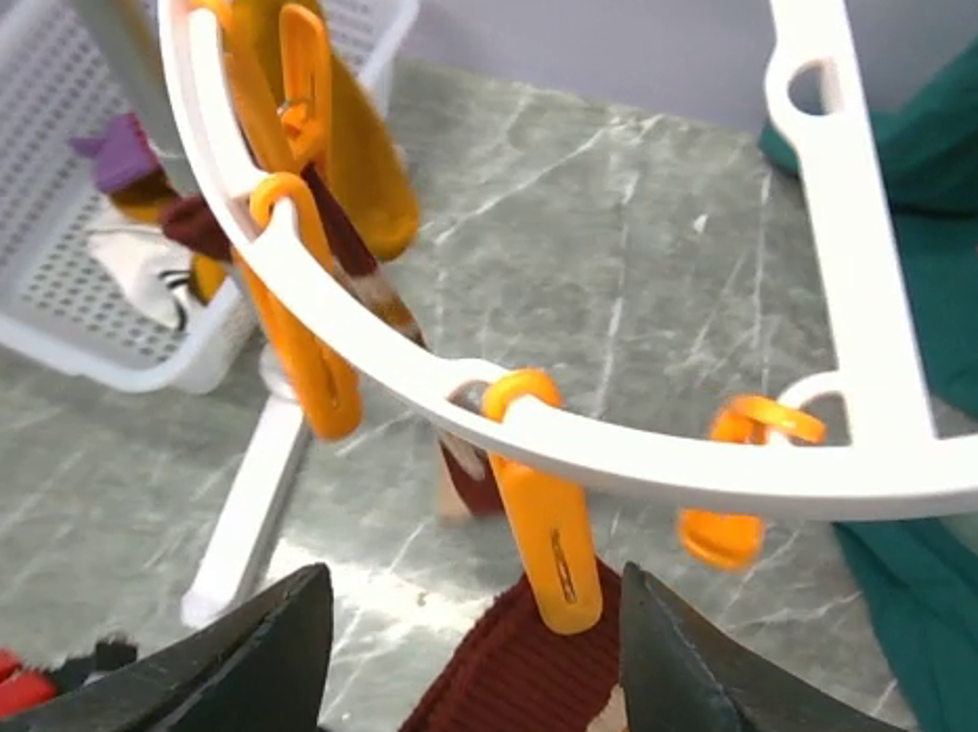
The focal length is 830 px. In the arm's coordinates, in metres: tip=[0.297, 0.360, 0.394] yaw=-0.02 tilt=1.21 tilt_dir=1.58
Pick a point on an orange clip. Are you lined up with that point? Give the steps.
Orange clip: pixel (548, 544)
Spot straight below the gripper: (495, 630)
Error right in the picture ≈ 0.014 m
Error up in the picture ≈ 0.014 m
Picture right, in the arm's axes = (cos(yaw), sin(yaw)) = (cos(-0.02), sin(-0.02)) = (1.000, -0.020)
Picture up, in the arm's axes = (-sin(yaw), cos(yaw)) = (0.020, 1.000)
Move = error right · picture right + error up · picture up = 0.014 · (1.000, -0.020) + 0.014 · (0.020, 1.000) = (0.014, 0.014) m
Target = tip + move = (0.297, 0.360) + (0.014, 0.014) = (0.311, 0.374) m
Length of the move = √(0.014² + 0.014²) = 0.01980 m
Lined up (within 0.02 m)? 0.01980 < 0.02, so yes
